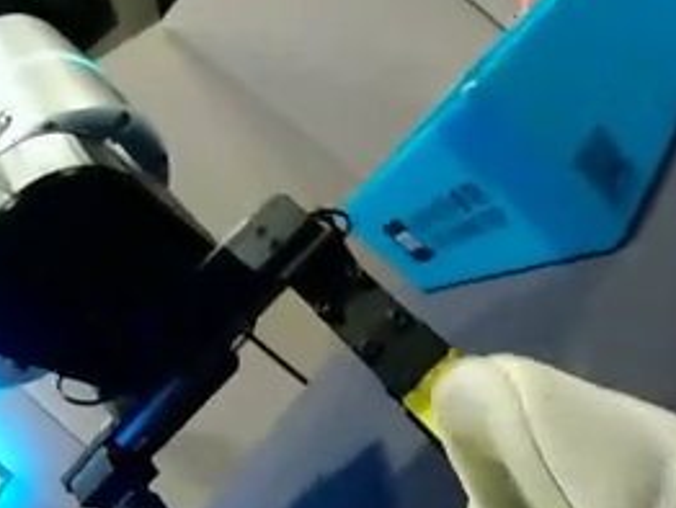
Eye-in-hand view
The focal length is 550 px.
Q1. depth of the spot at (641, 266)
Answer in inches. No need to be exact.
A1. It's roughly 11 in from the lens.

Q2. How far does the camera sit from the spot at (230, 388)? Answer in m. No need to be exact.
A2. Roughly 1.58 m.

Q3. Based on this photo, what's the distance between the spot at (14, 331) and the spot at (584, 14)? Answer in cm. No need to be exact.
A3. Estimated: 40 cm.

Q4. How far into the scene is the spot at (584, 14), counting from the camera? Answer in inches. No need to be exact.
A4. Depth: 14 in.

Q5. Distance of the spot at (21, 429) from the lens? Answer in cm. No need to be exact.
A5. That's 167 cm.

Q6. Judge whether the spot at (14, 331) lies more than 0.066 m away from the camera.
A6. Yes

